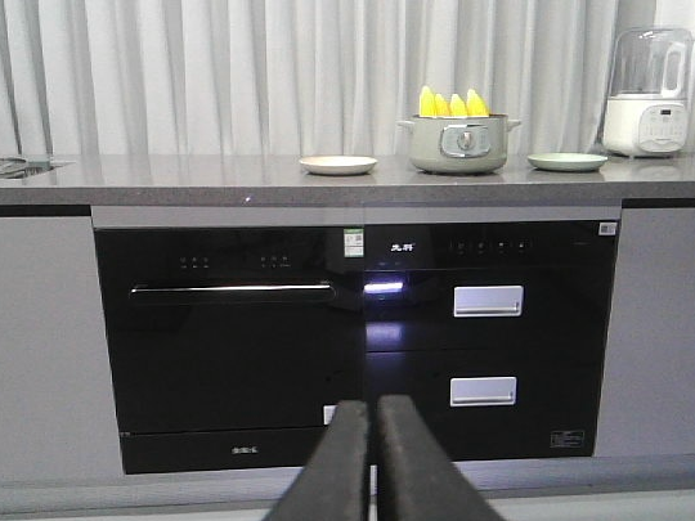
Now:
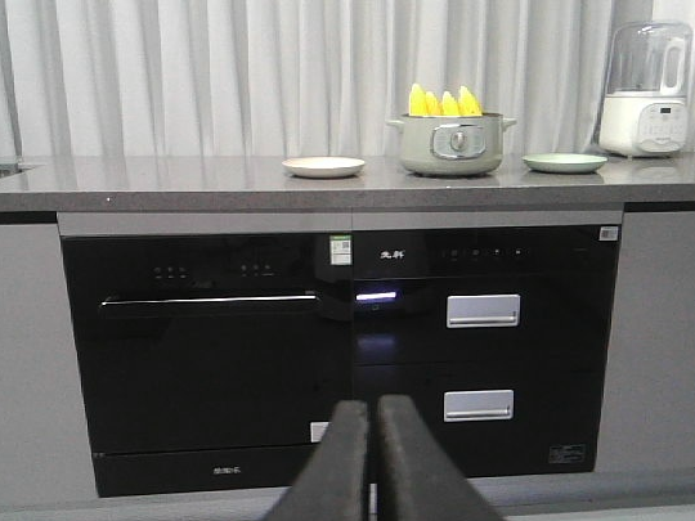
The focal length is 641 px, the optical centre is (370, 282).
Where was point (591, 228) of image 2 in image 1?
[590, 223]
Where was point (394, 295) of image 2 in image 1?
[401, 285]
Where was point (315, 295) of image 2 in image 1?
[330, 284]
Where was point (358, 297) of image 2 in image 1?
[366, 288]
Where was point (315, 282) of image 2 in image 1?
[328, 273]
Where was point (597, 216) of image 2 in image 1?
[596, 212]
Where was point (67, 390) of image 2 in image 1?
[97, 372]
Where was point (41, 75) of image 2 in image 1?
[71, 77]
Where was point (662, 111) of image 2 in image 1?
[662, 112]
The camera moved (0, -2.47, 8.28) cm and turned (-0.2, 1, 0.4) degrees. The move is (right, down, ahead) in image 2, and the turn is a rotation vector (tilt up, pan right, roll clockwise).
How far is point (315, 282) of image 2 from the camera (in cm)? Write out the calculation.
Same point in image 1: (328, 273)
Lens distortion: small
With the camera's turn undone = (328, 273) rotated by (0.2, -1, -0.4) degrees = (317, 271)
Disparity in y = 271 − 282 = -11 px
Pixels from centre = 271 − 282 = -11 px
Depth = (focal length × move down − pixels from centre × move ahead) ÷ disparity = (641 × (-2.47) − (-11) × 8.28) ÷ (-11) = (-1583.27 − (-91.08)) ÷ (-11) = -1492.19 ÷ (-11) = 135.7 cm
